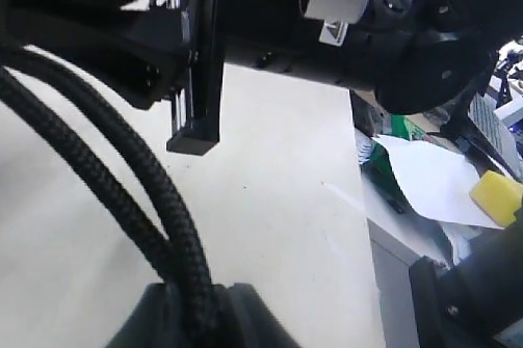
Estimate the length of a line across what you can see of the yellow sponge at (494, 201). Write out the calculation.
Real size ≈ 8.3 cm
Endpoints: (487, 215), (508, 177)
Size in the image = √((508 - 487)² + (215 - 177)²) = 43 px
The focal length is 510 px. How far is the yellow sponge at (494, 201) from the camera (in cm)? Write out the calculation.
Depth = focal length · real size / size in the image = 510 · 8.3 / 43 = 98.4 cm
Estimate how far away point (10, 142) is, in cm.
34.1
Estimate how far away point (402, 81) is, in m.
0.316
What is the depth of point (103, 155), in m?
0.386
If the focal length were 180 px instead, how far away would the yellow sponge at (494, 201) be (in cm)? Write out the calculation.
Depth = focal length · real size / size in the image = 180 · 8.3 / 43 = 34.7 cm
